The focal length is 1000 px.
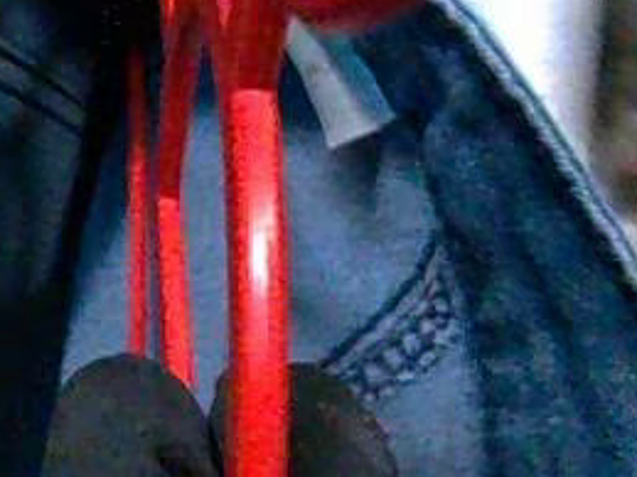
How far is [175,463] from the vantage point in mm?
69

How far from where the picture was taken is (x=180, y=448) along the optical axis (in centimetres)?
7.1

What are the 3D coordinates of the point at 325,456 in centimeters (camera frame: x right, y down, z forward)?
(0.0, 1.6, 7.2)

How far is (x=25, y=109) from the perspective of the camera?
0.618 ft

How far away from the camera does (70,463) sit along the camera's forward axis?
0.068 meters

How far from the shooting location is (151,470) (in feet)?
0.221

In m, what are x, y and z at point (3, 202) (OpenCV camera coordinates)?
(-0.062, -0.007, 0.191)

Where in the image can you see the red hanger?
(252, 291)

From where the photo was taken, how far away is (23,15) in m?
0.180

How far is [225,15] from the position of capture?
7.5 cm

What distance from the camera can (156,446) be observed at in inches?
2.76
